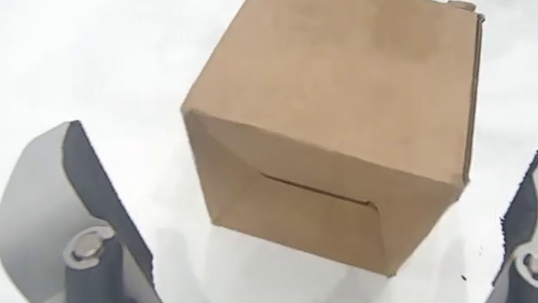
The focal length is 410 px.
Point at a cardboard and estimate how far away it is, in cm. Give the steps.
Pixel: (327, 112)
Endpoints: (194, 83), (469, 149)
Apparent span = √((469 − 194)² + (149 − 83)²) = 283 px
Real span ≈ 8.0 cm
Distance from the camera = focal length × real span / apparent span = 410 × 8.0 / 283 = 11.6 cm
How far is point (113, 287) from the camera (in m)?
0.073
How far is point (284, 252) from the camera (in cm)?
17.2
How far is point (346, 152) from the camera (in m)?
0.109
